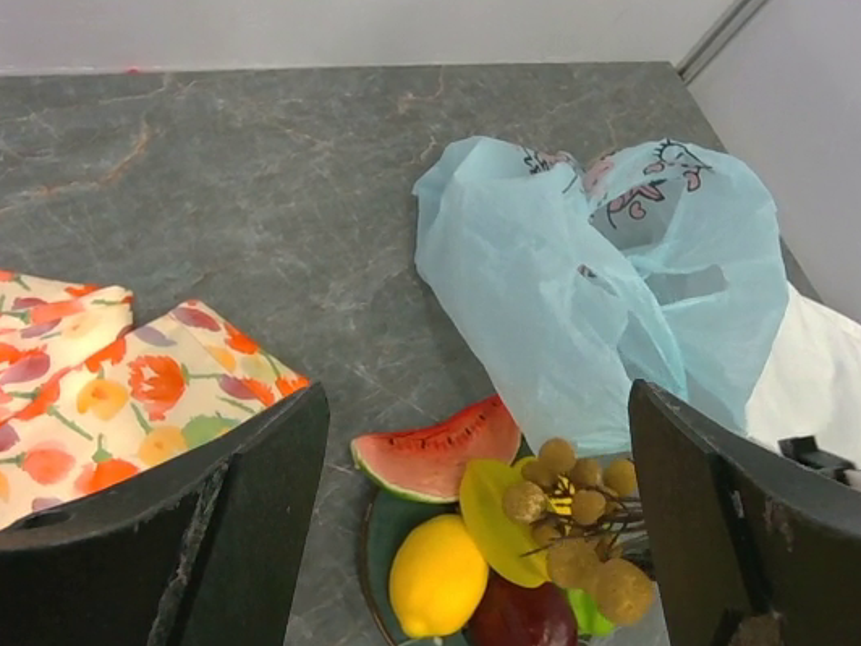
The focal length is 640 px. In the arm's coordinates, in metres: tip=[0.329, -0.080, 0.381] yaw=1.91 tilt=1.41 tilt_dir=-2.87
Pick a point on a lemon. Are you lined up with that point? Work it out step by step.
Lemon: pixel (439, 570)
Where the gripper would land if it went straight down: (281, 586)
Offset right in the image ≈ 0.096 m
Offset up in the image ≈ 0.007 m
Image right, in the arm's axes = (cos(yaw), sin(yaw)) = (cos(1.91), sin(1.91)) = (-0.333, 0.943)
Image up, in the arm's axes = (-sin(yaw), cos(yaw)) = (-0.943, -0.333)
Move = offset right * image right + offset up * image up = 0.096 * (-0.333, 0.943) + 0.007 * (-0.943, -0.333) = (-0.039, 0.088) m
Goal = tip + move = (0.329, -0.080) + (-0.039, 0.088) = (0.290, 0.008) m
Length of the move = sqrt((-0.039)^2 + 0.088^2) = 0.096 m
Lined up (within 0.02 m)? 0.096 >= 0.02, so no
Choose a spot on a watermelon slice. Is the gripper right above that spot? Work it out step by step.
Watermelon slice: pixel (418, 462)
Where the gripper would land if it went straight down: (281, 586)
Offset right in the image ≈ 0.081 m
Offset up in the image ≈ 0.084 m
Image right, in the arm's axes = (cos(yaw), sin(yaw)) = (cos(1.91), sin(1.91)) = (-0.333, 0.943)
Image up, in the arm's axes = (-sin(yaw), cos(yaw)) = (-0.943, -0.333)
Move = offset right * image right + offset up * image up = 0.081 * (-0.333, 0.943) + 0.084 * (-0.943, -0.333) = (-0.106, 0.048) m
Goal = tip + move = (0.329, -0.080) + (-0.106, 0.048) = (0.223, -0.032) m
Length of the move = sqrt((-0.106)^2 + 0.048^2) = 0.116 m
Lined up (within 0.02 m)? 0.116 >= 0.02, so no
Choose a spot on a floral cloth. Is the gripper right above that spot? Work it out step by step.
Floral cloth: pixel (76, 400)
Where the gripper would land if it went straight down: (281, 586)
Offset right in the image ≈ -0.151 m
Offset up in the image ≈ 0.101 m
Image right, in the arm's axes = (cos(yaw), sin(yaw)) = (cos(1.91), sin(1.91)) = (-0.333, 0.943)
Image up, in the arm's axes = (-sin(yaw), cos(yaw)) = (-0.943, -0.333)
Move = offset right * image right + offset up * image up = -0.151 * (-0.333, 0.943) + 0.101 * (-0.943, -0.333) = (-0.045, -0.176) m
Goal = tip + move = (0.329, -0.080) + (-0.045, -0.176) = (0.284, -0.256) m
Length of the move = sqrt((-0.045)^2 + (-0.176)^2) = 0.182 m
Lined up (within 0.02 m)? 0.182 >= 0.02, so no
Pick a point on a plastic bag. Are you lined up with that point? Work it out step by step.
Plastic bag: pixel (627, 267)
Where the gripper would land if it went straight down: (281, 586)
Offset right in the image ≈ 0.204 m
Offset up in the image ≈ 0.218 m
Image right, in the arm's axes = (cos(yaw), sin(yaw)) = (cos(1.91), sin(1.91)) = (-0.333, 0.943)
Image up, in the arm's axes = (-sin(yaw), cos(yaw)) = (-0.943, -0.333)
Move = offset right * image right + offset up * image up = 0.204 * (-0.333, 0.943) + 0.218 * (-0.943, -0.333) = (-0.274, 0.120) m
Goal = tip + move = (0.329, -0.080) + (-0.274, 0.120) = (0.055, 0.040) m
Length of the move = sqrt((-0.274)^2 + 0.120^2) = 0.299 m
Lined up (within 0.02 m)? 0.299 >= 0.02, so no
